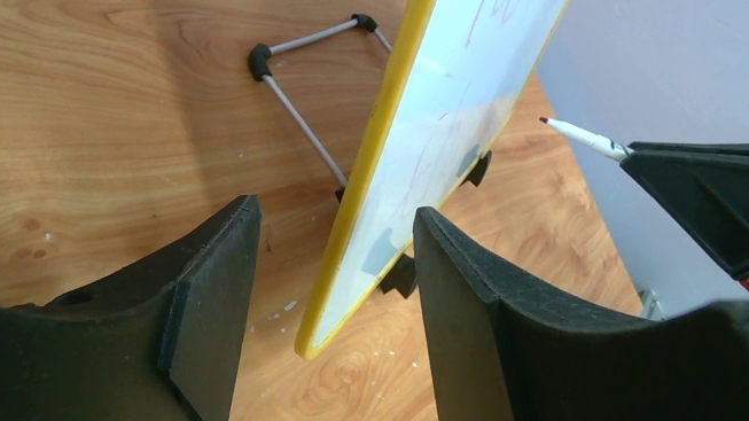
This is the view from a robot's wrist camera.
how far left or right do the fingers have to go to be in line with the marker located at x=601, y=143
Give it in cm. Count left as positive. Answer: -15.4
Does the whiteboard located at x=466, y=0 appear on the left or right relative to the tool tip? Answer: right
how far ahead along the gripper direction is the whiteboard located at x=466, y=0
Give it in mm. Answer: 48
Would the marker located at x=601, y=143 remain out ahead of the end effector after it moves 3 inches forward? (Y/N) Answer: Y.
